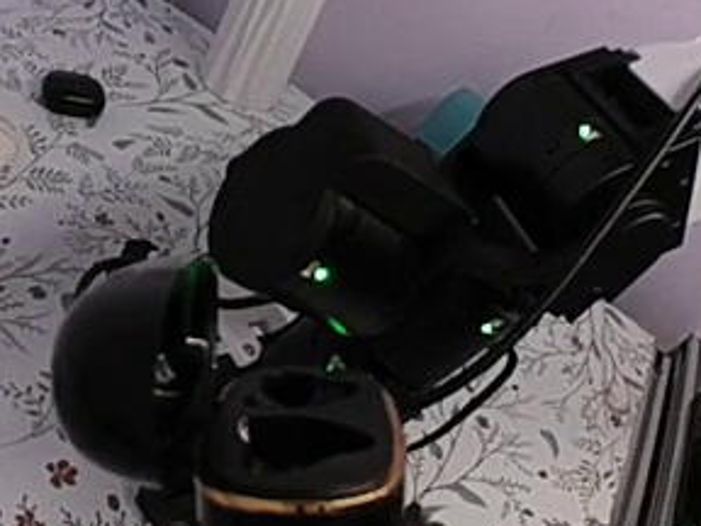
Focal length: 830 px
Between the point at x=1, y=10 and the point at x=98, y=424, the one lying at greater depth is the point at x=1, y=10.
Between the point at x=582, y=342 and the point at x=264, y=456, the one lying at greater depth is the point at x=582, y=342.
Between the point at x=427, y=283 and the point at x=653, y=373, the one lying at greater depth is the point at x=653, y=373.
The point at x=203, y=18 appears at a camera distance of 37 in.
distance from the point at x=653, y=373 to the point at x=98, y=424 is roughly 29 in
Going straight from the point at x=582, y=342 to the point at x=203, y=18 covers 23 in.
